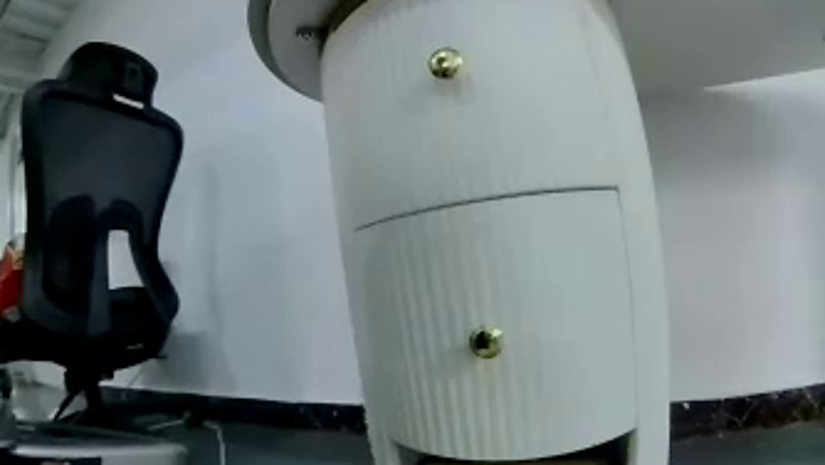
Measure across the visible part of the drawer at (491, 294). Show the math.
Real size ≈ 21.1 cm
Edge pixels: (480, 204), (511, 459)
Apparent size = √((511 - 480)² + (459 - 204)²) = 257 px
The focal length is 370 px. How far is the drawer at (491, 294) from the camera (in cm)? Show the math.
Distance = focal length · real size / apparent size = 370 · 21.1 / 257 = 30.4 cm
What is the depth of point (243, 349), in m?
1.093
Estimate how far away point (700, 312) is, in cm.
67.7
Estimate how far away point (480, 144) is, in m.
0.282
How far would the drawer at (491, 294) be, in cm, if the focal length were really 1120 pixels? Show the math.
Distance = focal length · real size / apparent size = 1120 · 21.1 / 257 = 92.0 cm
